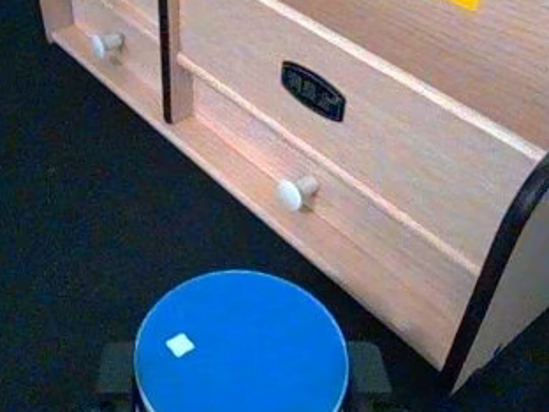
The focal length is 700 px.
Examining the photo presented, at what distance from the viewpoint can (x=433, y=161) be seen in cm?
21.1

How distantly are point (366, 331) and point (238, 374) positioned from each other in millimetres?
111

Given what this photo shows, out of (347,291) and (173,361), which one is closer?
(173,361)

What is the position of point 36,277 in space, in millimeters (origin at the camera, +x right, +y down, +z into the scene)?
(-91, 27, 261)

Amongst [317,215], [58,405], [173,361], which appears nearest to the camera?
[173,361]

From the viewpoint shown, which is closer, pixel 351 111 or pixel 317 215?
pixel 351 111

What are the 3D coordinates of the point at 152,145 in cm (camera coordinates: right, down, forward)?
(-5.7, -2.8, 32.0)

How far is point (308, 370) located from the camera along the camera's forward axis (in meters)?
0.15

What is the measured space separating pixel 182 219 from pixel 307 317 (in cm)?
13.8

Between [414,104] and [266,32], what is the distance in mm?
65

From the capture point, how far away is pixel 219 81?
0.28 metres

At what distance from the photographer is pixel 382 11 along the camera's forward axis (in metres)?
0.27

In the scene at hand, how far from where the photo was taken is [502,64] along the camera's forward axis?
0.24m

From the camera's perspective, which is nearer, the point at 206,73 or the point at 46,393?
the point at 46,393

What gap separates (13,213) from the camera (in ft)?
0.93

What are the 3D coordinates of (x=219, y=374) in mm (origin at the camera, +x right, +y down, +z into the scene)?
(-12, 36, 150)

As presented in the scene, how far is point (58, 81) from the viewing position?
0.35 meters

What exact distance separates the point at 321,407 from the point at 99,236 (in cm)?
15.5

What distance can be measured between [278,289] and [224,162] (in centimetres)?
14.8

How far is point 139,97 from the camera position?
334 millimetres

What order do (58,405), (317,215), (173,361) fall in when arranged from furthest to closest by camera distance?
1. (317,215)
2. (58,405)
3. (173,361)

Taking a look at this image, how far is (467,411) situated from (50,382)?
0.14 m

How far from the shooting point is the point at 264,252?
0.910 feet
